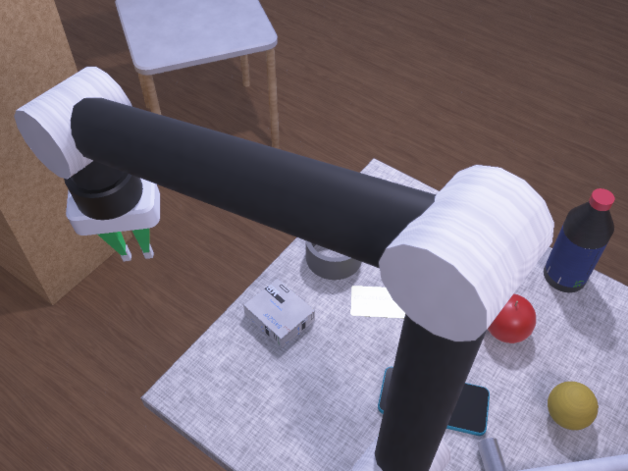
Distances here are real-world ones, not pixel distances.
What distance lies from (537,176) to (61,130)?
199.4 centimetres

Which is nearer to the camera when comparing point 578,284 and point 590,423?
point 590,423

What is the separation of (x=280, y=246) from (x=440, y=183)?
1.970ft

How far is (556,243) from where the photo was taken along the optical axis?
1.017 metres

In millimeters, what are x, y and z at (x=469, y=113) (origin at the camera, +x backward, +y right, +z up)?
(-2548, 581, 456)

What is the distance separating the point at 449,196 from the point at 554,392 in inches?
22.80

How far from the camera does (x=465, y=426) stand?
35.85 inches

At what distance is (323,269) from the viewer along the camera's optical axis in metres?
1.055

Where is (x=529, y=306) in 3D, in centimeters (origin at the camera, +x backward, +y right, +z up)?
(-96.6, 30.5, -10.1)

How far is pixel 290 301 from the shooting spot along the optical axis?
1.012 meters

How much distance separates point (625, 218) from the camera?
2224 mm

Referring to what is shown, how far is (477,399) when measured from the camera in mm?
934

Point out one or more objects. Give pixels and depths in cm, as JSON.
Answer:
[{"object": "card", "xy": [374, 302], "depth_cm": 104.3}, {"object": "ball", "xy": [572, 405], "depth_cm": 87.5}]

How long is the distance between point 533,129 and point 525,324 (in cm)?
170.0

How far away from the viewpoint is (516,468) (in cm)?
88.3

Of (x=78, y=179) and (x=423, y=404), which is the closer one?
(x=423, y=404)

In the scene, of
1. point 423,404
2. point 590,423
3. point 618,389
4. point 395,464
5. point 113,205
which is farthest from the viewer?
point 618,389

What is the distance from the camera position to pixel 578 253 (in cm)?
98.2
